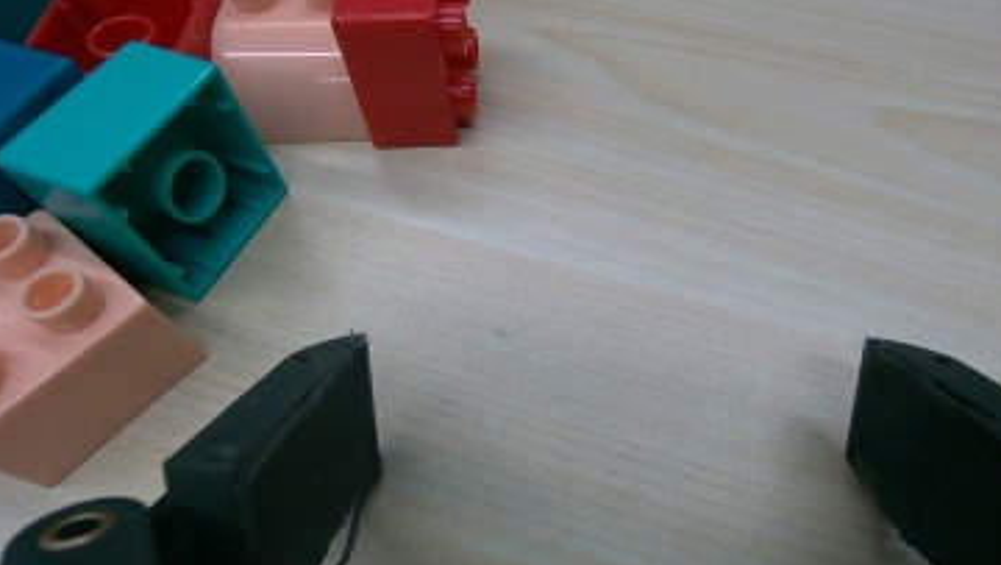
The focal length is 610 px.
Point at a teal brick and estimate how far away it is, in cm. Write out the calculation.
Position in the image: (154, 168)
Opposite edges: (89, 237), (221, 75)
Size in pixels = sqrt((221 - 89)^2 + (237 - 75)^2) = 209 px
Real size: about 3.6 cm
Distance from the camera = focal length * real size / size in pixels = 610 * 3.6 / 209 = 10.5 cm
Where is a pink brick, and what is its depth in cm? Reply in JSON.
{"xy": [43, 343], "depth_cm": 9.2}
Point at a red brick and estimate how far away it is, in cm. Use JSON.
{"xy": [418, 65], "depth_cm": 11.9}
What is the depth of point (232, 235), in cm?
12.3
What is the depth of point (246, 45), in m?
0.12
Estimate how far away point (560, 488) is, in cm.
10.1
